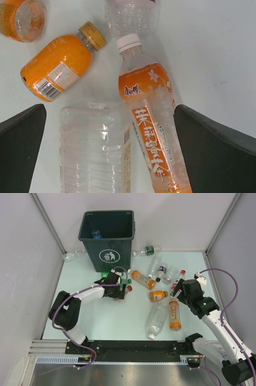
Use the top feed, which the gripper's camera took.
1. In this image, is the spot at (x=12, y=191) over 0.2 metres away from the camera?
No
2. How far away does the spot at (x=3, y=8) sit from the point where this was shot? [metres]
0.289 metres
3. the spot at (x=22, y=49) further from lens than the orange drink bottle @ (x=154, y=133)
Yes
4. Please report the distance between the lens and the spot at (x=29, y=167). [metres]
0.120 metres
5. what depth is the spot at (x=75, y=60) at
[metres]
0.281 metres
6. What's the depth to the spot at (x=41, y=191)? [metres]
0.384 metres
